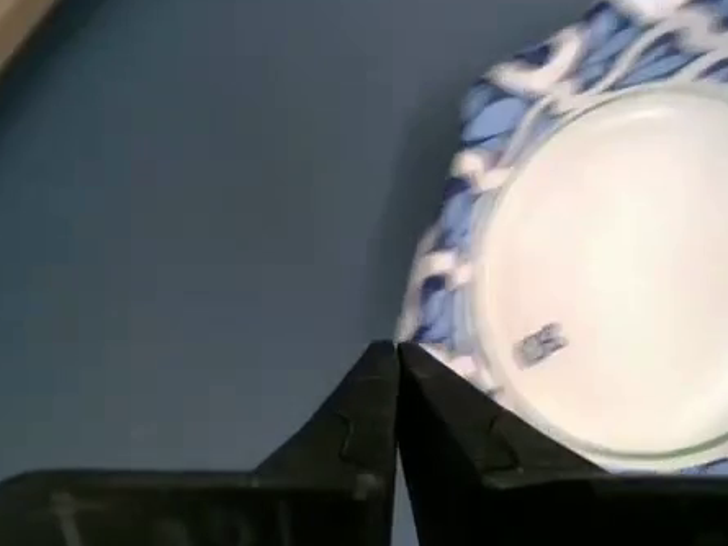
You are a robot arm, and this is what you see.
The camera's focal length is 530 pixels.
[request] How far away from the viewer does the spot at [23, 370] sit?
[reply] 182 millimeters
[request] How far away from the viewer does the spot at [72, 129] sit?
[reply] 176 millimeters
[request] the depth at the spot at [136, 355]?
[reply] 186 millimeters
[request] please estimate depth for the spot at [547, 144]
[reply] 181 millimeters
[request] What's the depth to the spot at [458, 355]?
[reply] 174 millimeters
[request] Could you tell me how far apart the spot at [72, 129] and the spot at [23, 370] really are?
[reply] 87 millimeters
